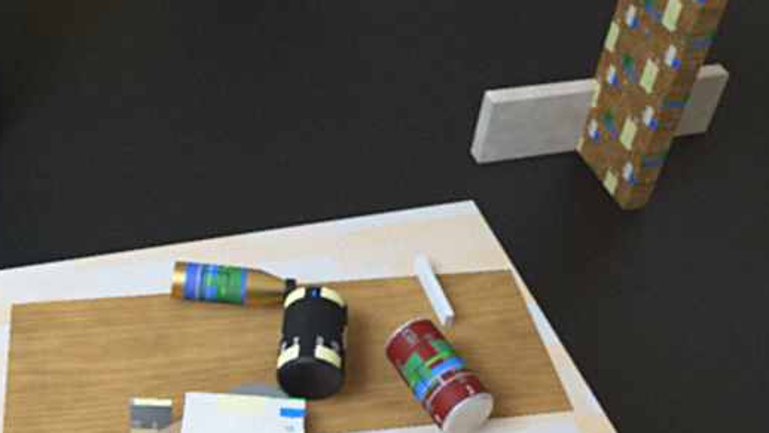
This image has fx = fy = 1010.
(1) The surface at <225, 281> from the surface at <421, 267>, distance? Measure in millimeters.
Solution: 252
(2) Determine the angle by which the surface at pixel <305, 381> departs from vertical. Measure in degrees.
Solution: 0
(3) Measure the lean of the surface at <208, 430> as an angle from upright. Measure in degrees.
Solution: 90
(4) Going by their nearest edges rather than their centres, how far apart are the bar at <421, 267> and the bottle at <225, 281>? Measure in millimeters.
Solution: 163
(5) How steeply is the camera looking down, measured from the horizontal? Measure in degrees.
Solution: 42
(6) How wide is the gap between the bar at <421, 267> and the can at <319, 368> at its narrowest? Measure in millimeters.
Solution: 122
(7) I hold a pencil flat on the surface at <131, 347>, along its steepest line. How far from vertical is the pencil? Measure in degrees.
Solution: 90
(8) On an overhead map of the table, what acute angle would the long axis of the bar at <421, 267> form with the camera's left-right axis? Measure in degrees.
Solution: 71
